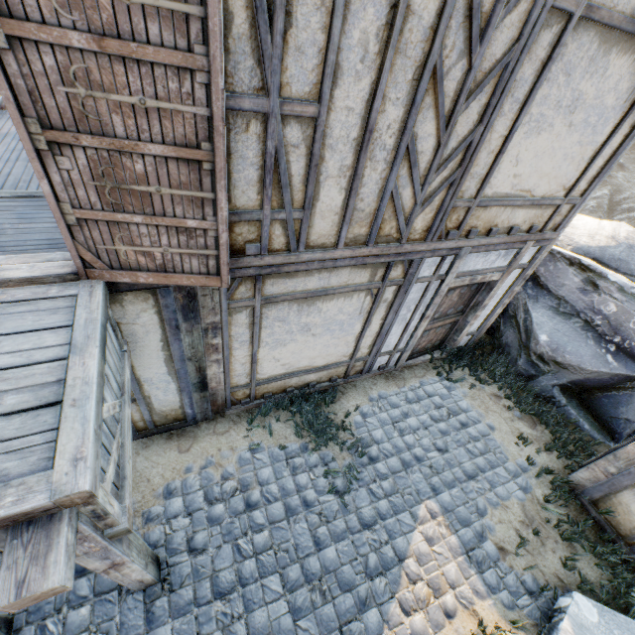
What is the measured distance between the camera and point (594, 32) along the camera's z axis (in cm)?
299

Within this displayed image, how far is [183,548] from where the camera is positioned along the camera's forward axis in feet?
13.0

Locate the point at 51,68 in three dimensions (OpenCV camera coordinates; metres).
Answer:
(-1.44, -1.34, 1.72)

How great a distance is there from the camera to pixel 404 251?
4.08m

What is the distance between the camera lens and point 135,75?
5.84 feet

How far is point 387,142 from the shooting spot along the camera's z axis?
298 centimetres

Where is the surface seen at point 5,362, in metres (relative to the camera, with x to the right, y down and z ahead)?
(-2.04, 0.30, 2.08)

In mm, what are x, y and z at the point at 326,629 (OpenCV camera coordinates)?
(108, 3590, 3652)

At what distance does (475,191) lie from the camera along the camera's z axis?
3.87 meters

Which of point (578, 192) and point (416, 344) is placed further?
point (416, 344)

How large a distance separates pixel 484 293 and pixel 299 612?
552 centimetres

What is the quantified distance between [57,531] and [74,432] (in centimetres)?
48

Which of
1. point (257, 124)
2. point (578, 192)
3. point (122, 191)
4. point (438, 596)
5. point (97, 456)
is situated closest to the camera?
point (97, 456)

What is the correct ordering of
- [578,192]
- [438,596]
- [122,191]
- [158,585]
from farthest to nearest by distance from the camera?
[578,192], [438,596], [158,585], [122,191]

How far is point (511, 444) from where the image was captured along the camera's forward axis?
5.78m

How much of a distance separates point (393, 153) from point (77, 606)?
5.80m

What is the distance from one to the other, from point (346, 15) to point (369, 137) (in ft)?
2.77

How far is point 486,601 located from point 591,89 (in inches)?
245

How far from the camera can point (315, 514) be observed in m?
4.45

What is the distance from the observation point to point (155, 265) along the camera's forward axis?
2660 mm

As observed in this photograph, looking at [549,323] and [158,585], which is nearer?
[158,585]

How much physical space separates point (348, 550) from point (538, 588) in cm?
262

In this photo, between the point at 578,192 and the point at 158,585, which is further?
the point at 578,192
